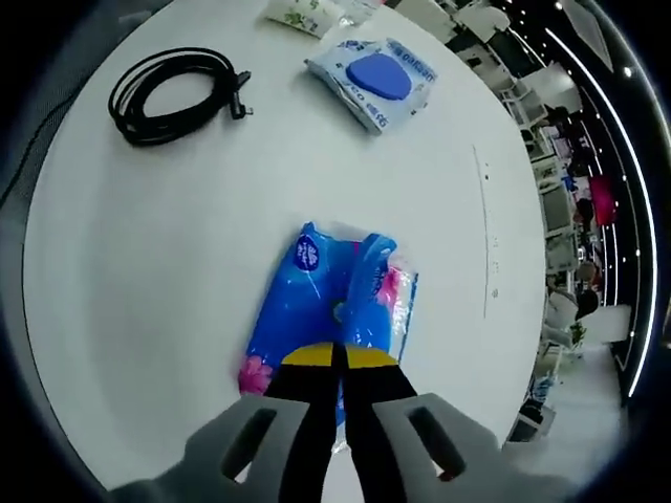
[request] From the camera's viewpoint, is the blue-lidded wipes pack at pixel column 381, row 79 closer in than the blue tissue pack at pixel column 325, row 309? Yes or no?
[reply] No.
